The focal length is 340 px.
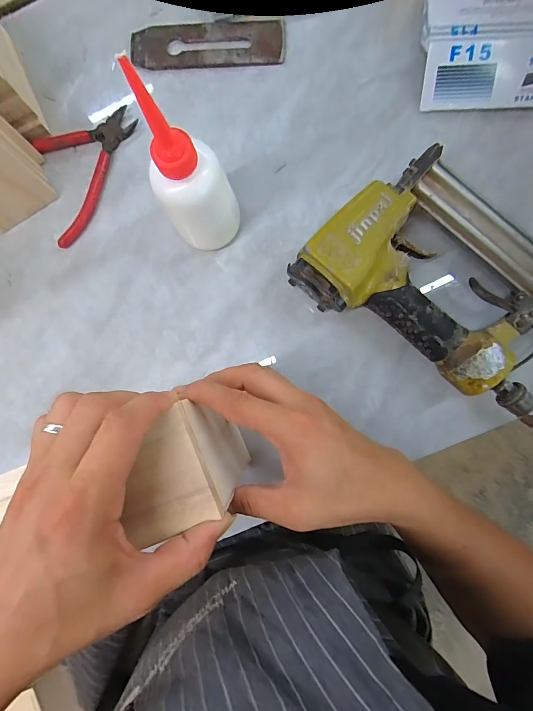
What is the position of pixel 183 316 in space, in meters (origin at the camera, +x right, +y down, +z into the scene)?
(-0.084, -0.040, 0.345)

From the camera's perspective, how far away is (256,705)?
167mm

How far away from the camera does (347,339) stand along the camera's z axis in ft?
1.088

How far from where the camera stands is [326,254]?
10.76 inches

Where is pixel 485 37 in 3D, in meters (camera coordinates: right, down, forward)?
(0.193, -0.279, 0.301)

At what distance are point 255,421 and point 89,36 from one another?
1.456 ft

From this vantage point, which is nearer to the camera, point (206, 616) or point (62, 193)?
point (206, 616)

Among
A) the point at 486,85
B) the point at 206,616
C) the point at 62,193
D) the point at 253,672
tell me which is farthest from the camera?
the point at 62,193

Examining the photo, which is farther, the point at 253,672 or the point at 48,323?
the point at 48,323

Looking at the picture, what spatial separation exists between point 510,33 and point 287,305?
0.990 ft

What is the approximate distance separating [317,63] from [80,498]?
1.368 ft

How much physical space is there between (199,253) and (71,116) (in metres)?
0.205

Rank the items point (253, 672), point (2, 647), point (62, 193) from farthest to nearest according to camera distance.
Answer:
1. point (62, 193)
2. point (253, 672)
3. point (2, 647)

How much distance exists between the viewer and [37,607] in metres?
0.149

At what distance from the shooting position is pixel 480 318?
324mm

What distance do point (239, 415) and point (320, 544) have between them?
9.22 inches

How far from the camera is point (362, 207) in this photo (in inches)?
10.85

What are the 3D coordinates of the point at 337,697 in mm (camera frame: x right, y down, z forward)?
(34, 162, 163)

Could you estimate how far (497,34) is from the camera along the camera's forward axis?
11.78 inches

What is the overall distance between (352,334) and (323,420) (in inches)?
5.33

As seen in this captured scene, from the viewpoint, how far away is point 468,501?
96.3 cm

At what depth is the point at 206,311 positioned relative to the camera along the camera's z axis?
34.3 centimetres

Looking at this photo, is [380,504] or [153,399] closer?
[153,399]
